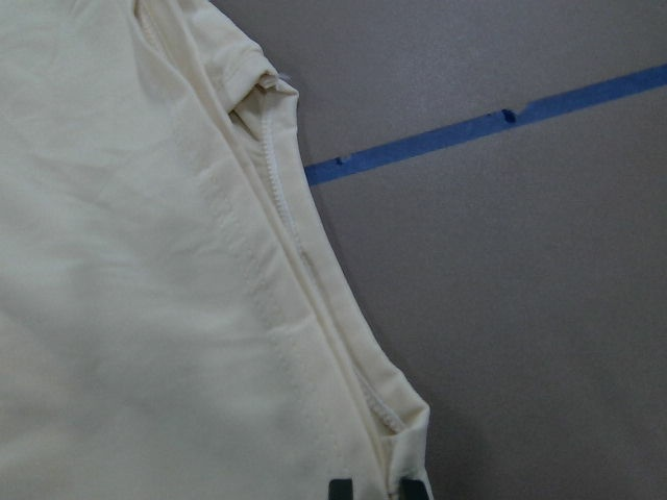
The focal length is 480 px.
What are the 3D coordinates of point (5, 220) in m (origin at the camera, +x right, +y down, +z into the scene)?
(-0.153, -0.013, 0.223)

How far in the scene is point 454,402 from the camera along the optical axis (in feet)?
0.568

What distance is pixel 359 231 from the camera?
200mm

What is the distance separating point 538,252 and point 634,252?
0.035 m

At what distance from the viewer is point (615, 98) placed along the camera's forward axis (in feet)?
0.670

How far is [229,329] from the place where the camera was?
0.606 feet

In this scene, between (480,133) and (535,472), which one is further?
(480,133)

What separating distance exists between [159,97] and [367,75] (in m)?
0.099

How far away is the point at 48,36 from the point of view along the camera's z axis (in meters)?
0.264

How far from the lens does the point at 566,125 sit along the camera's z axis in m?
0.203

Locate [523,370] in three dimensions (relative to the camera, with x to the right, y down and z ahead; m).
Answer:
(0.068, 0.044, 0.174)

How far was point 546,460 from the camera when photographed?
6.43 inches

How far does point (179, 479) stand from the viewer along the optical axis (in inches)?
6.74

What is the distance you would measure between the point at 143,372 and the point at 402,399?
98 mm

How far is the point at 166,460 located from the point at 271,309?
0.215 ft

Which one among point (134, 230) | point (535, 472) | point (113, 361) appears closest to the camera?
point (535, 472)

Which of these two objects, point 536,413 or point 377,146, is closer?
point 536,413

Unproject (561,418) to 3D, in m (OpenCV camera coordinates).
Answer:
(0.079, 0.059, 0.167)

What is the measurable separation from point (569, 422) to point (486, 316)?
45mm

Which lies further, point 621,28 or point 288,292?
point 621,28

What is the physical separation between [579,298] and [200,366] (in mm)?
144

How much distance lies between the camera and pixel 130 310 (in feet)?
0.630

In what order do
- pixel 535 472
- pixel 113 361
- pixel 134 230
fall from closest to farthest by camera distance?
pixel 535 472 → pixel 113 361 → pixel 134 230
